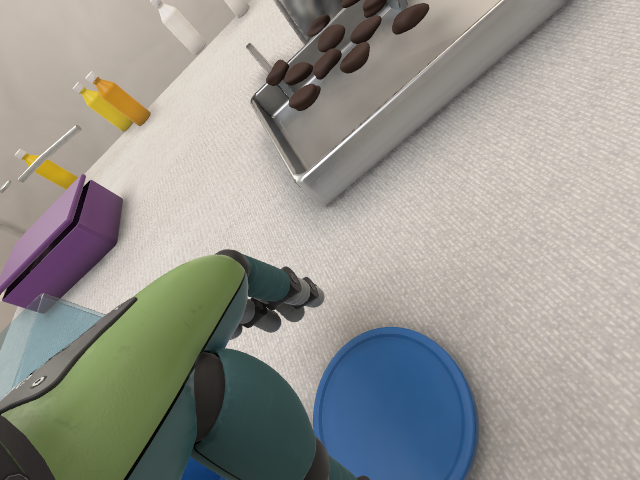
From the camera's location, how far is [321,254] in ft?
1.048

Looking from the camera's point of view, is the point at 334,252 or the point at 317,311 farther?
the point at 334,252

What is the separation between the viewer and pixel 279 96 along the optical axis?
1.622 ft

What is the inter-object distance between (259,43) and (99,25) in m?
1.401

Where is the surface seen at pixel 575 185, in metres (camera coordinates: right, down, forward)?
(0.161, -0.034, 0.220)

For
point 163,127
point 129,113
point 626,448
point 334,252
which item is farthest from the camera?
point 129,113

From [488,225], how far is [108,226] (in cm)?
64.1

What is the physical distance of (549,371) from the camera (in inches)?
7.14

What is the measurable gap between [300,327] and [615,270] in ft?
0.690

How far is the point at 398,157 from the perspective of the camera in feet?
1.065

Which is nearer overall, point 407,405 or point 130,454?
point 130,454

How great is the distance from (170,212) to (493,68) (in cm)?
48.2

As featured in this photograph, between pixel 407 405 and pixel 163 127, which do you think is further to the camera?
pixel 163 127

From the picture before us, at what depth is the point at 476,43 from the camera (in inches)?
11.46

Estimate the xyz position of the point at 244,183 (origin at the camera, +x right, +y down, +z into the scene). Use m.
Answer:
(-0.101, -0.076, 0.470)

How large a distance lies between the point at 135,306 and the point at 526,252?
216 millimetres

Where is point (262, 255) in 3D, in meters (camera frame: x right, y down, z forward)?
(-0.061, 0.016, 0.369)

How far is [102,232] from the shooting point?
0.615 meters

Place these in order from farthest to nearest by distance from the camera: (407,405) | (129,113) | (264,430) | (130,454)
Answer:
1. (129,113)
2. (407,405)
3. (264,430)
4. (130,454)

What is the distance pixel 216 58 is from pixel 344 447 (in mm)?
923

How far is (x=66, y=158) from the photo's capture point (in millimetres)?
1932

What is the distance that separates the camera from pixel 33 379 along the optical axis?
7.7 cm

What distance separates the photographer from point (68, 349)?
0.282ft
